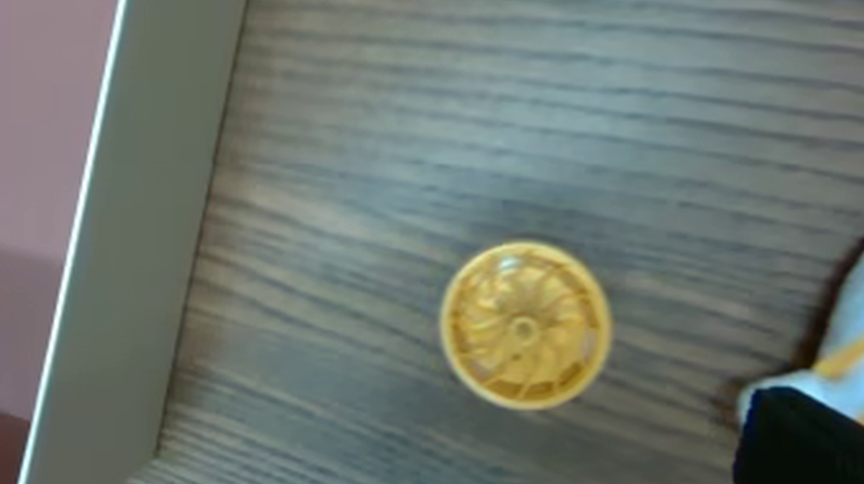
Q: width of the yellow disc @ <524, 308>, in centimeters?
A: 5.0 centimeters
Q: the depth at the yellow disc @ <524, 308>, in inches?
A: 9.9 inches
